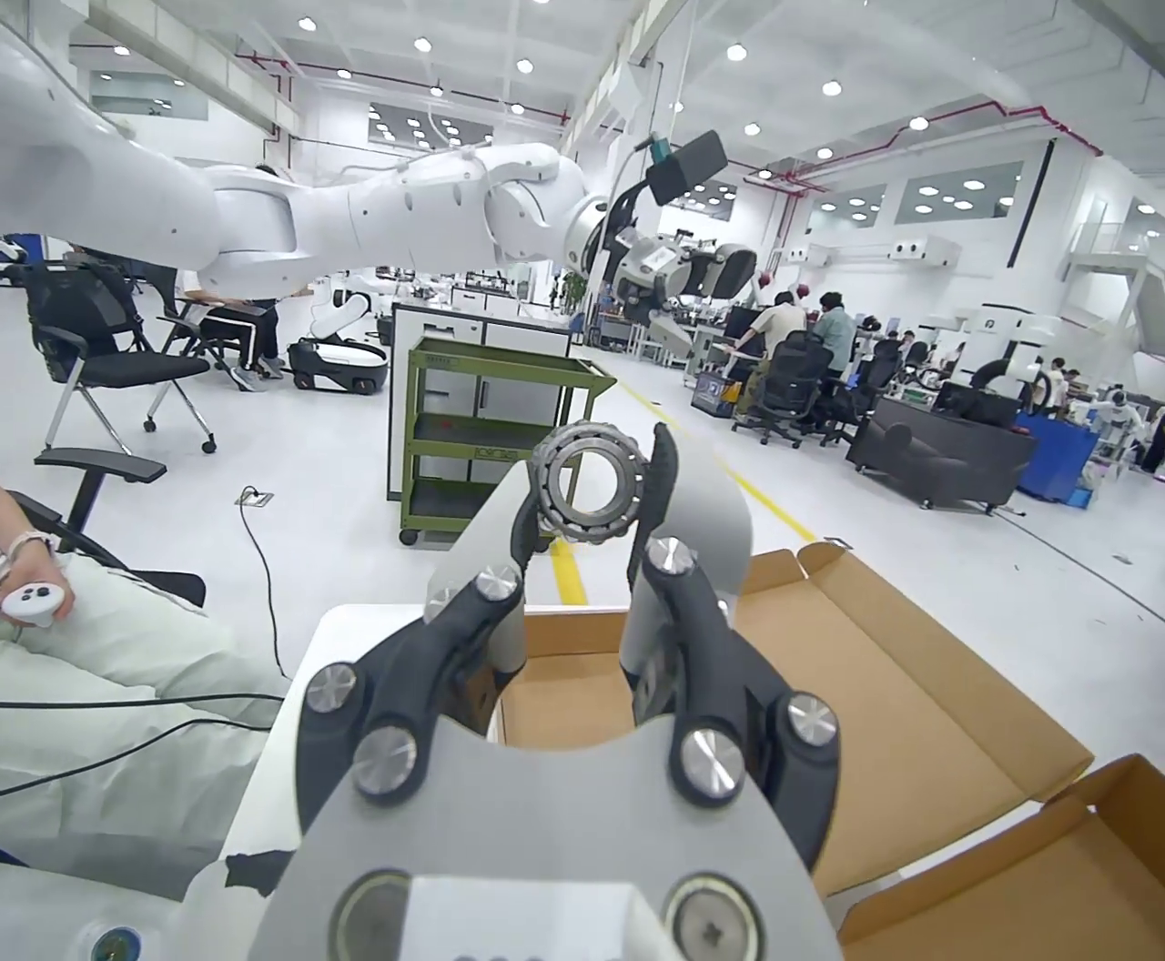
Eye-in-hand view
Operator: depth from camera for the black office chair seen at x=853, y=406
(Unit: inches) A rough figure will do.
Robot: about 138 in
